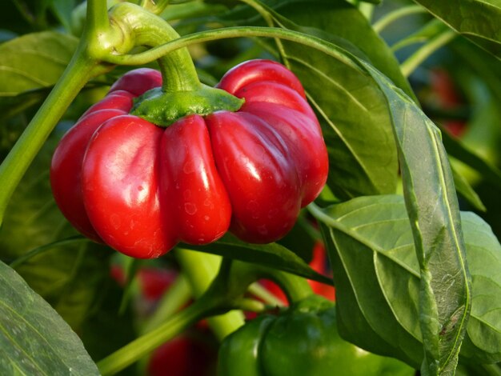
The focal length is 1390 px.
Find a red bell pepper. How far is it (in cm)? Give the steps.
Pixel: (192, 166)
Opposite edges: (53, 190), (322, 142)
Size in the image = √((322 − 53)² + (190 − 142)²) = 273 px
Actual size ≈ 7.9 cm
Distance from the camera = focal length × actual size ÷ size in the image = 1390 × 7.9 ÷ 273 = 40.2 cm
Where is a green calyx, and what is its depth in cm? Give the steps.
Pixel: (182, 104)
Opposite edges: (131, 110), (243, 99)
Size in the image = √((243 − 131)² + (110 − 99)²) = 113 px
Actual size ≈ 3.4 cm
Distance from the camera = focal length × actual size ÷ size in the image = 1390 × 3.4 ÷ 113 = 41.8 cm
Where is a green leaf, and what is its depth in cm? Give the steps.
Pixel: (349, 123)
Opposite edges: (302, 45), (381, 192)
Size in the image = √((381 − 302)² + (192 − 45)²) = 167 px
Actual size ≈ 5.8 cm
Distance from the camera = focal length × actual size ÷ size in the image = 1390 × 5.8 ÷ 167 = 48.3 cm
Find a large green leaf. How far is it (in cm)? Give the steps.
Pixel: (397, 280)
Opposite edges: (322, 227), (499, 333)
Size in the image = √((499 − 322)² + (333 − 227)²) = 206 px
Actual size ≈ 6.6 cm
Distance from the camera = focal length × actual size ÷ size in the image = 1390 × 6.6 ÷ 206 = 44.5 cm
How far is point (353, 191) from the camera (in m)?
0.499
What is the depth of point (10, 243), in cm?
59.6
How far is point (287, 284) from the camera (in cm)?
54.2
